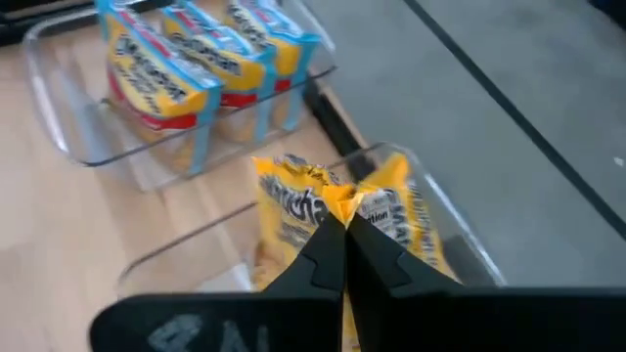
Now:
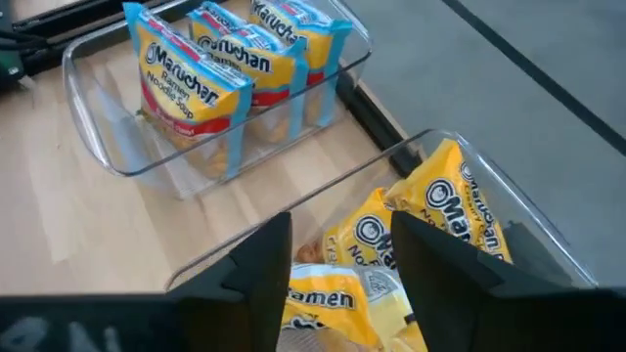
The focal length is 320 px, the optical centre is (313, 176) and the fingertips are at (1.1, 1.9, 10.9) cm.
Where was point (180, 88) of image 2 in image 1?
[148, 82]
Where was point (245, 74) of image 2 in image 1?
[214, 75]
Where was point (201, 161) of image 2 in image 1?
[167, 156]
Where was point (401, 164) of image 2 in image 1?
[357, 171]
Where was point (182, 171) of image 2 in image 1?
[146, 164]
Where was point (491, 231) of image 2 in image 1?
[428, 237]
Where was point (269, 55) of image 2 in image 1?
[239, 59]
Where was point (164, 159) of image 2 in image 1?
[129, 152]
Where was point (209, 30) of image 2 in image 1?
[182, 28]
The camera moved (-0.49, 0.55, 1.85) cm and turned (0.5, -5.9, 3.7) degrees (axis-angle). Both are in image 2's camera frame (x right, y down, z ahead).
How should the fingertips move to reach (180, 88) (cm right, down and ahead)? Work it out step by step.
In image 1: (148, 82)
Lens distortion: small, but the parallax is too slight for a reliable depth
Depth by eye ≈ 28.4 cm
Right of the camera = (x - centre x) * depth / focal length = (180 - 313) * 28.4 / 320 = -11.8 cm
Down from the camera = (y - centre y) * depth / focal length = (88 - 176) * 28.4 / 320 = -7.8 cm
From the fingertips = (right, down, depth) - fingertips = (-11.8, -7.8, 28.4) - (1.1, 1.9, 10.9) = (-12.9, -9.7, 17.5) cm
Is that point where the fingertips would close? no
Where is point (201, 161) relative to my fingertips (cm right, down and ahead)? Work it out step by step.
In image 1: (167, 156)
Lens distortion: small
Corrected for the turn = (167, 156) rotated by (-0.5, 5.9, -3.7) degrees = (204, 168)
Parallax in y = 168 - 161 = 7 px, too small to triangulate
Depth by eye ≈ 31.0 cm
Right of the camera = (x - centre x) * depth / focal length = (201 - 313) * 31.0 / 320 = -10.8 cm
Down from the camera = (y - centre y) * depth / focal length = (161 - 176) * 31.0 / 320 = -1.5 cm
From the fingertips = (right, down, depth) - fingertips = (-10.8, -1.5, 31.0) - (1.1, 1.9, 10.9) = (-11.9, -3.4, 20.1) cm
Is that point where the fingertips would close? no
